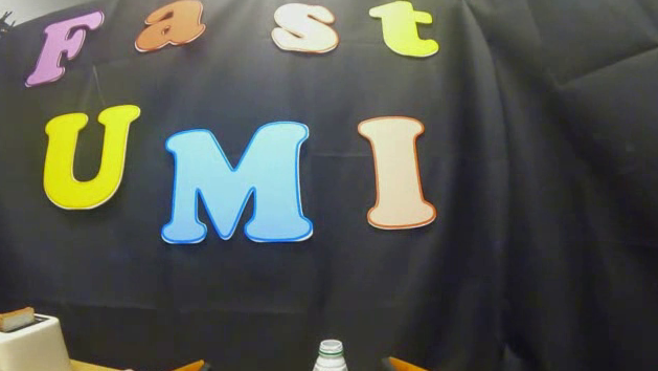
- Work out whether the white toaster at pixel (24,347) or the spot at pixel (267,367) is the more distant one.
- The spot at pixel (267,367) is the farther one.
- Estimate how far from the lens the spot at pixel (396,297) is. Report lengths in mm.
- Around 717 mm.
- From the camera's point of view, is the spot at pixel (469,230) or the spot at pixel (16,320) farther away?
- I think the spot at pixel (469,230).
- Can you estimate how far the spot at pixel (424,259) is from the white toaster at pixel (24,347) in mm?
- My estimate is 878 mm.
